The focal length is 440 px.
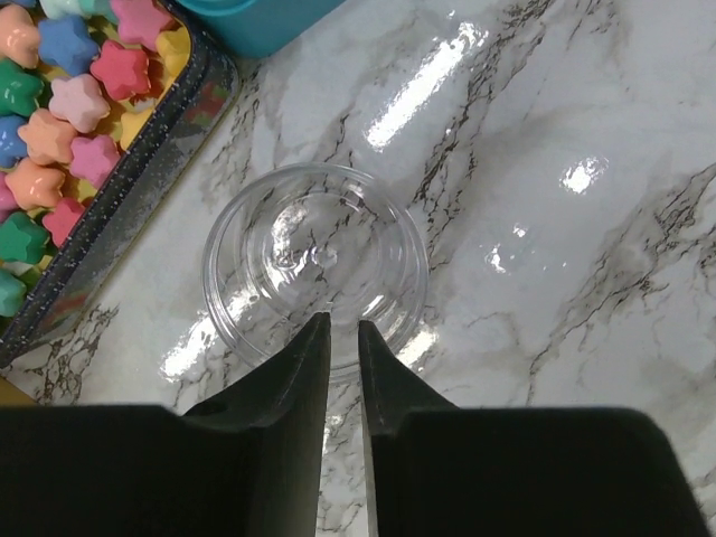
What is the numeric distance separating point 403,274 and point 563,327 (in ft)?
0.288

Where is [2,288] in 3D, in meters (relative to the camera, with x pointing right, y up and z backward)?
(-0.167, -0.007, -0.202)

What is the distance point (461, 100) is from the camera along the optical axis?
0.204m

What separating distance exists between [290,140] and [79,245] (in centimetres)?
10.0

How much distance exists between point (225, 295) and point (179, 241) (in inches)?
1.39

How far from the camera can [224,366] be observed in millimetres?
230

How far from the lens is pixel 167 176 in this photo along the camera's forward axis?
0.196 metres

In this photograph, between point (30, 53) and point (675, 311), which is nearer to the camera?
point (30, 53)

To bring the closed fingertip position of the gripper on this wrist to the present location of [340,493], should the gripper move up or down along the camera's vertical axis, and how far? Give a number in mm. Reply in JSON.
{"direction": "down", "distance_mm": 105}

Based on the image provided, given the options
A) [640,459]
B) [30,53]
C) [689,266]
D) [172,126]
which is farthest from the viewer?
[689,266]

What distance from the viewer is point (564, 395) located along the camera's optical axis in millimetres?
233

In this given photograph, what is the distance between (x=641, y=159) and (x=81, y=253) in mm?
254

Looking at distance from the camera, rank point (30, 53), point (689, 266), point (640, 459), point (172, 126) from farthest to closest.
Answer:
point (689, 266) → point (30, 53) → point (172, 126) → point (640, 459)

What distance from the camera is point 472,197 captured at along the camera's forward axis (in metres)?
0.213

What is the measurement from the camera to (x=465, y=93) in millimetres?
204

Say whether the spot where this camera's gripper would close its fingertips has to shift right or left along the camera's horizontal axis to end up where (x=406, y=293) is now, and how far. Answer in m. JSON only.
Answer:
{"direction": "right", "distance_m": 0.029}

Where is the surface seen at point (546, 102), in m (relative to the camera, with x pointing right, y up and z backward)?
(0.087, 0.081, -0.204)

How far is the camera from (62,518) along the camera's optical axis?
2.9 centimetres

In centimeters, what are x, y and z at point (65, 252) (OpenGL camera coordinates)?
(-11.2, 0.8, -16.4)

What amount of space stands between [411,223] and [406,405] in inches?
5.80

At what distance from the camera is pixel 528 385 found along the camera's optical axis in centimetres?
23.2

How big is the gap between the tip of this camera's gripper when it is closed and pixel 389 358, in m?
0.046

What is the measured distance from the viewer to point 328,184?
212 millimetres

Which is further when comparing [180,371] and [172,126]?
[180,371]

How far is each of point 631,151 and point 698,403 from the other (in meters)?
0.141

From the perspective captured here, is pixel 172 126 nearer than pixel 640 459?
No

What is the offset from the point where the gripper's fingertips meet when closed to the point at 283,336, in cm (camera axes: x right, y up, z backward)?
(-3.4, -1.3, -7.7)
